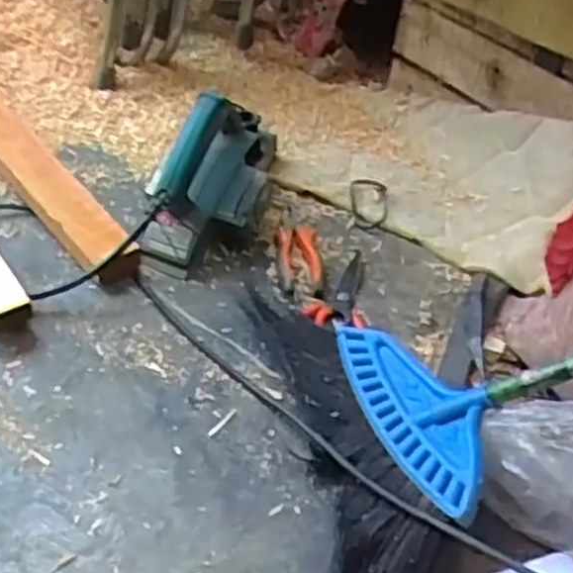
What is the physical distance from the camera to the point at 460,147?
1.027 m

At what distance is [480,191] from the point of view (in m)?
0.982

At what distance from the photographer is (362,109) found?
1.125 metres

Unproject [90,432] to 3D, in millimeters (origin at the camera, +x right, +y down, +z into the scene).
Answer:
(-190, 142, 743)

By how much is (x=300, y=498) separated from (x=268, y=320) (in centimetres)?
20.4

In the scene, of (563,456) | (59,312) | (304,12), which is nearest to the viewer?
(563,456)

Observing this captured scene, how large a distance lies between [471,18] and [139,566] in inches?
28.88

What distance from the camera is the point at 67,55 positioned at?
1.160 metres

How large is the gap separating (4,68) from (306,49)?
18.39 inches

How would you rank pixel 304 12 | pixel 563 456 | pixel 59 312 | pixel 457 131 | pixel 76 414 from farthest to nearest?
pixel 304 12 > pixel 457 131 > pixel 59 312 > pixel 76 414 > pixel 563 456

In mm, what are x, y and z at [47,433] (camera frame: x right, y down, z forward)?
(-229, 141, 733)

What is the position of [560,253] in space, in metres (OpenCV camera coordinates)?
(0.268, -0.032, 0.789)

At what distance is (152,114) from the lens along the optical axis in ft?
3.584

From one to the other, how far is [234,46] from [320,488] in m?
0.780

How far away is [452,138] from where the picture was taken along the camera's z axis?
1.040 m

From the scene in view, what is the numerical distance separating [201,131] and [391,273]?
276mm

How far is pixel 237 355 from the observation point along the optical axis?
32.32 inches

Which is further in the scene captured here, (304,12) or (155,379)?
(304,12)

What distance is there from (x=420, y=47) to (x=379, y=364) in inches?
20.12

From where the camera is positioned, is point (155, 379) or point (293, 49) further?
point (293, 49)

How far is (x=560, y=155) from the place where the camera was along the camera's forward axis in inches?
36.55

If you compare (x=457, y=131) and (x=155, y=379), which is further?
(x=457, y=131)

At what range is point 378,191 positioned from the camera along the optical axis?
999 millimetres
